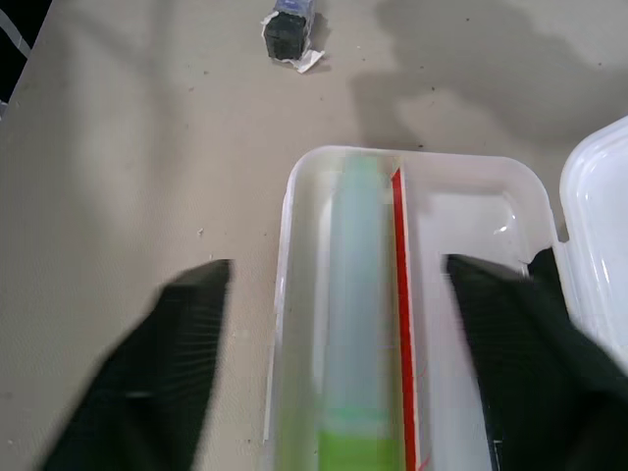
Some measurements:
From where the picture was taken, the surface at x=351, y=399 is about 11.3 centimeters away.
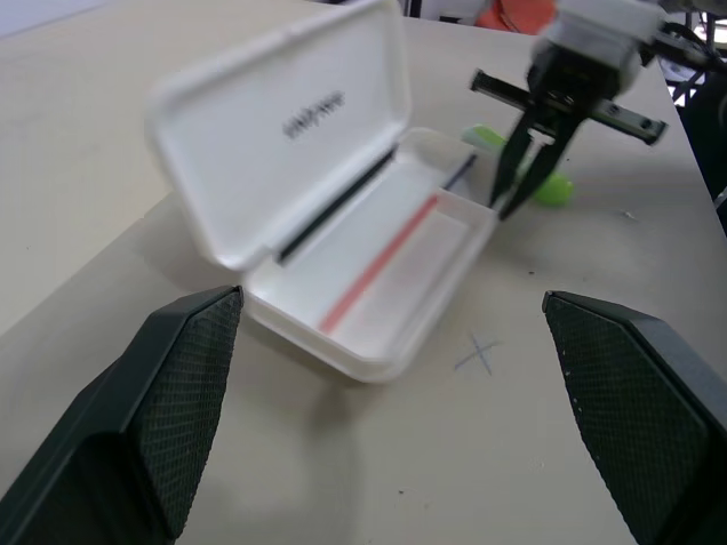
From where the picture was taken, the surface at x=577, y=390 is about 8.8 centimeters away.
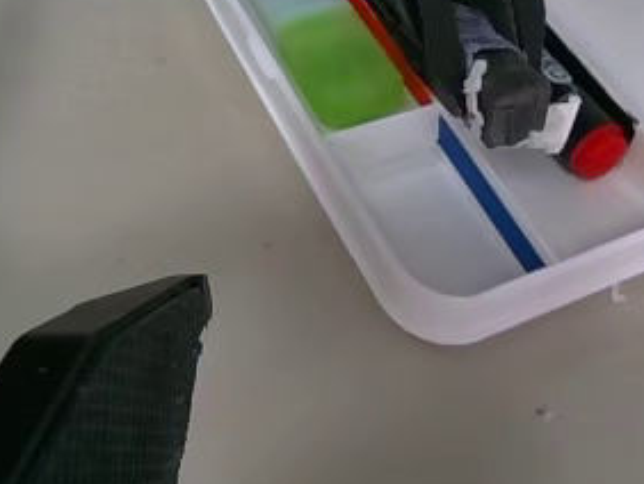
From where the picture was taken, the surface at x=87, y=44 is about 28.4 centimeters away.
